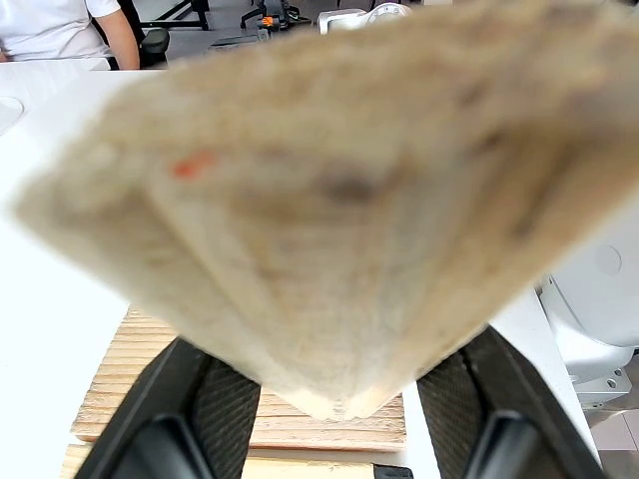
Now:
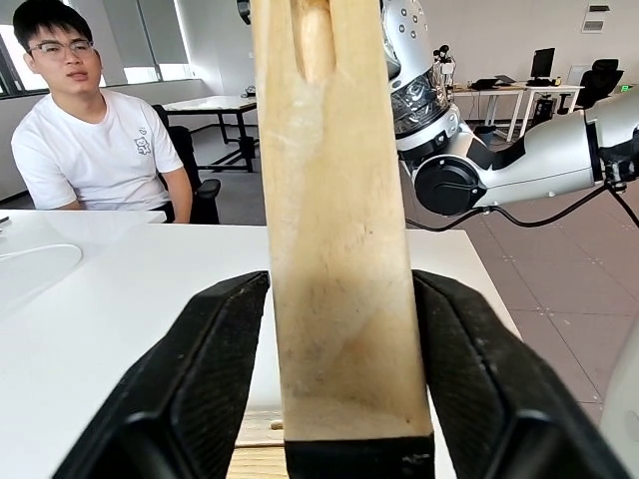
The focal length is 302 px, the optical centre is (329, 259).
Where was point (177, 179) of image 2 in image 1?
[115, 25]
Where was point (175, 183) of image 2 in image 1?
[114, 31]
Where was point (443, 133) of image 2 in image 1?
out of view
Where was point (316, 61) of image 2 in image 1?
out of view
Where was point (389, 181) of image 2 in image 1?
moved
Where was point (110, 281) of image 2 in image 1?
[61, 131]
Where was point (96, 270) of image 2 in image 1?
[43, 121]
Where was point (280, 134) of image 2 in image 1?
out of view
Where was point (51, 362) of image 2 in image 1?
[19, 204]
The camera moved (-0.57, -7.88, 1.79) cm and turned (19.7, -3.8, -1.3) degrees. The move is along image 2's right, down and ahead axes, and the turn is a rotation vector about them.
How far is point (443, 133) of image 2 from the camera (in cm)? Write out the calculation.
In image 1: out of view, so can't triangulate
Depth by eye ≈ 31.1 cm
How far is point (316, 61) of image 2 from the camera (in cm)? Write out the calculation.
In image 1: out of view, so can't triangulate
Depth by eye ≈ 8.6 cm
